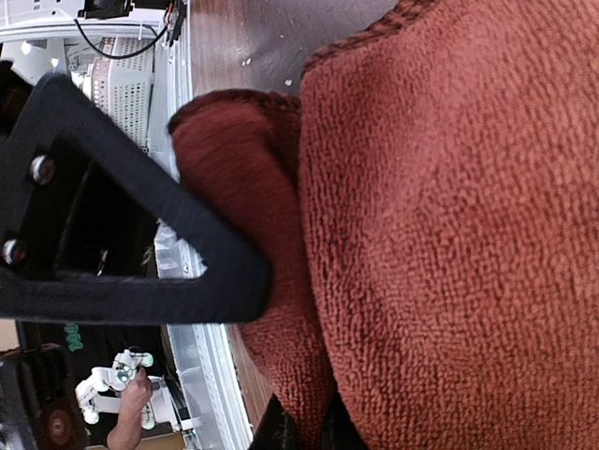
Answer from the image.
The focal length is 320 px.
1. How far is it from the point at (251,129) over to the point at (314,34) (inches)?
2.0 inches
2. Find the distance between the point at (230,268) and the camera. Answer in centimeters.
7.1 centimeters
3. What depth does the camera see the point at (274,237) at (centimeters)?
7.6 centimeters
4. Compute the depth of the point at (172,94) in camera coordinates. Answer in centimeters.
35.2 centimeters
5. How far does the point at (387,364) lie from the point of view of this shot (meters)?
0.062 meters
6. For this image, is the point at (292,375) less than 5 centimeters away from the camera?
nope
